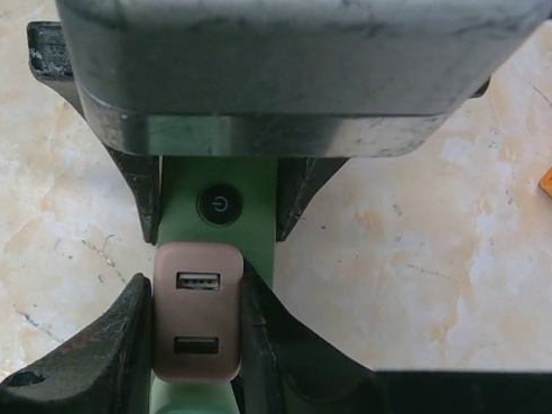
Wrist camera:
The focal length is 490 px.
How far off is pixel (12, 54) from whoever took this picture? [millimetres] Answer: That's 197 mm.
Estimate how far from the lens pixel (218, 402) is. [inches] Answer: Depth: 5.3 in.
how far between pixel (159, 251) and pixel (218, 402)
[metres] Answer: 0.046 m or so.
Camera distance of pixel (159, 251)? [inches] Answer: Approximately 5.3 in.
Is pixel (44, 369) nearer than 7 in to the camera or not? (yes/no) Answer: Yes
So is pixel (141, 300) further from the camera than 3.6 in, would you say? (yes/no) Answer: Yes
